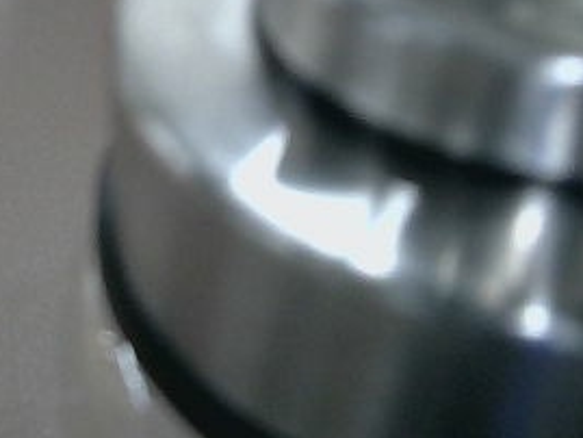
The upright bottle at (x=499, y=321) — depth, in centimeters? Depth: 25.2 centimeters.
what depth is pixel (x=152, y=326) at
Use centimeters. Somewhere near 26.8 centimeters.
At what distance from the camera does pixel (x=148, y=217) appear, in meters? Looks like 0.280 meters.
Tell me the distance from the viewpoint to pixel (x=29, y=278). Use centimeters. Pixel (x=29, y=278) sits about 26.3 centimeters away.
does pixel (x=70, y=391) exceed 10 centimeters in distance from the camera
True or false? True.
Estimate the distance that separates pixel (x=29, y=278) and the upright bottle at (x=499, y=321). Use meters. Looks like 0.120 meters.
